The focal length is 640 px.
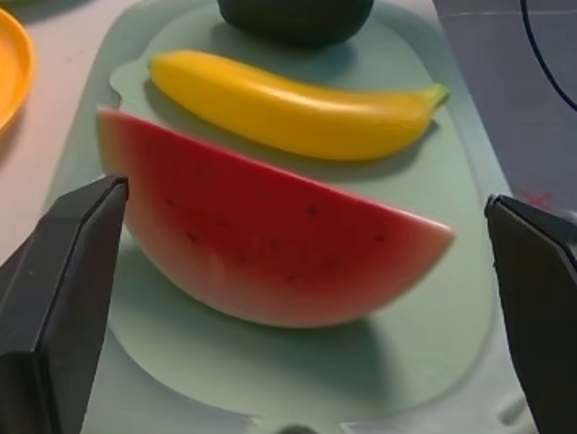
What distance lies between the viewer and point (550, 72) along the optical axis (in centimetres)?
187.3

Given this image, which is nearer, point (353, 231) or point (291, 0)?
point (353, 231)

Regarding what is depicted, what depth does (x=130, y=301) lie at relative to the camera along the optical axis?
252 mm

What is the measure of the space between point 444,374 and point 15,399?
0.19 m

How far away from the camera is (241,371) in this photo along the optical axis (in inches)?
9.31

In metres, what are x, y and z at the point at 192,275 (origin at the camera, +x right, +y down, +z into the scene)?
(-0.036, 0.022, 0.240)

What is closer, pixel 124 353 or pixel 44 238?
pixel 44 238

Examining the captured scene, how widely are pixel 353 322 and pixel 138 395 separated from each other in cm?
8.5

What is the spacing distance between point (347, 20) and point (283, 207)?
0.20 m

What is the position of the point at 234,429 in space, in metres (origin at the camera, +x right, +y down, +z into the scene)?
(-0.018, 0.071, 0.220)

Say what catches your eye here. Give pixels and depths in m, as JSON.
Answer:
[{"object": "banana", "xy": [295, 103], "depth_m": 0.318}]

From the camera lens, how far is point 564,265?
10.0 centimetres

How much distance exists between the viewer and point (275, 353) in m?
0.24

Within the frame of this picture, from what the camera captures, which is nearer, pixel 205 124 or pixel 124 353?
pixel 124 353

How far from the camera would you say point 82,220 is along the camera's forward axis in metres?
0.10

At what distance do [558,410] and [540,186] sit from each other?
5.048 ft

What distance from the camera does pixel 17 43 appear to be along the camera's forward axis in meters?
0.35

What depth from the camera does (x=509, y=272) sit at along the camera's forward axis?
0.12m
